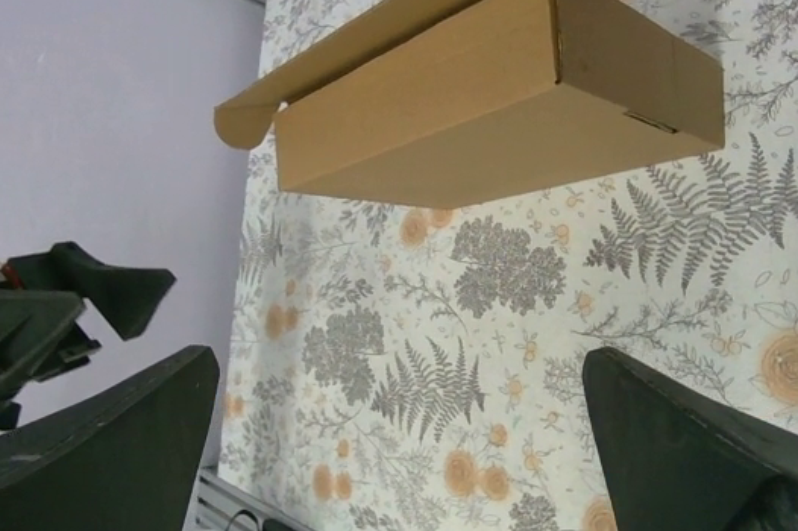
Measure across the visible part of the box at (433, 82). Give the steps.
Real size ≈ 32.0 cm
Endpoints: (218, 130), (665, 32)
Apparent size = sqrt((665 - 218)^2 + (130 - 32)^2) = 458 px
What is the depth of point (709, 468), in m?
0.087
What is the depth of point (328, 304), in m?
0.760
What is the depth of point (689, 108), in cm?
39.9
